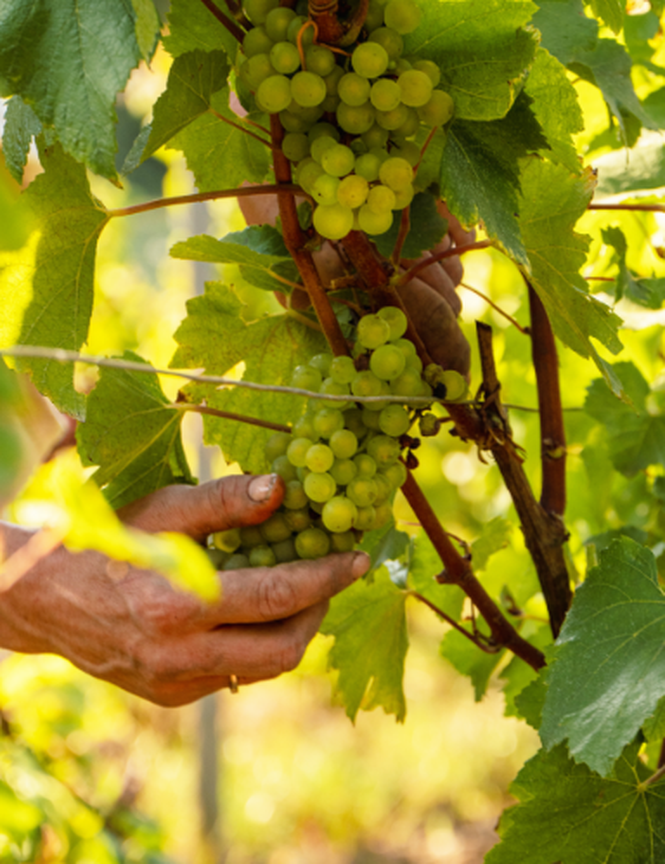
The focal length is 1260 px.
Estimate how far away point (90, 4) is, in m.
0.455
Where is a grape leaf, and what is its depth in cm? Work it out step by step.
Pixel: (563, 258)
Edges: (537, 160), (615, 390)
Size in pixels = √((615 - 537)² + (390 - 160)²) = 243 px
Real size ≈ 10.2 cm
Distance from the camera = focal length × real size / size in pixels = 1260 × 10.2 / 243 = 52.9 cm
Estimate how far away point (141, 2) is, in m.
0.445
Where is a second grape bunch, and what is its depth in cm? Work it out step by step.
Pixel: (340, 451)
Edges: (271, 565), (406, 319)
Size in pixels = √((406 - 271)² + (565 - 319)²) = 281 px
Real size ≈ 11.5 cm
Distance from the camera = focal length × real size / size in pixels = 1260 × 11.5 / 281 = 51.6 cm
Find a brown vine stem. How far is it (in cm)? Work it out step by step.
Pixel: (522, 492)
Edges: (477, 322), (556, 634)
Size in pixels = √((556 - 477)² + (634 - 322)²) = 322 px
Real size ≈ 15.6 cm
Distance from the camera = focal length × real size / size in pixels = 1260 × 15.6 / 322 = 61.0 cm
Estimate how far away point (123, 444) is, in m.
0.562
